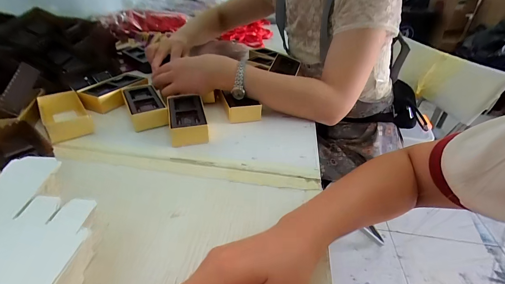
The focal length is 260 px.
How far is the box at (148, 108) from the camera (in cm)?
44.7
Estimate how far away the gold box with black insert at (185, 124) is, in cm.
41.6
